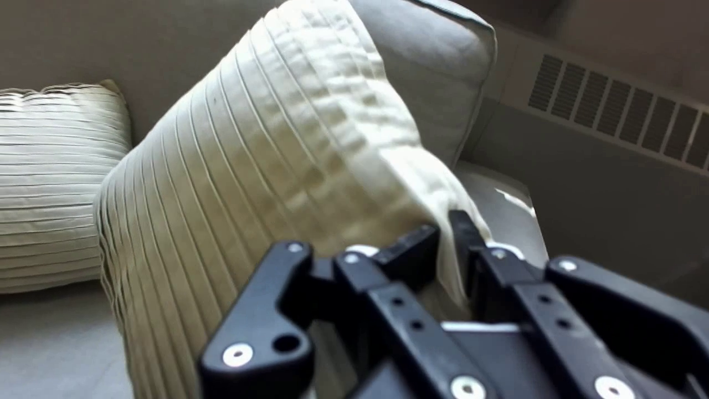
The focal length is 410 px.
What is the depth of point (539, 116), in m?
0.83
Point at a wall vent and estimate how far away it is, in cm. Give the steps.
Pixel: (609, 108)
Edge pixels: (615, 138), (634, 86)
Span in pixels = √((634 − 615)² + (138 − 86)²) = 55 px
Real span ≈ 10.7 cm
Depth = focal length × real span / span in pixels = 410 × 10.7 / 55 = 79.8 cm
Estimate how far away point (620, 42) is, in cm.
81.7
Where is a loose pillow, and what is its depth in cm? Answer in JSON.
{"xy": [56, 200], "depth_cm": 46.7}
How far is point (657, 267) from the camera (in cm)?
101.8
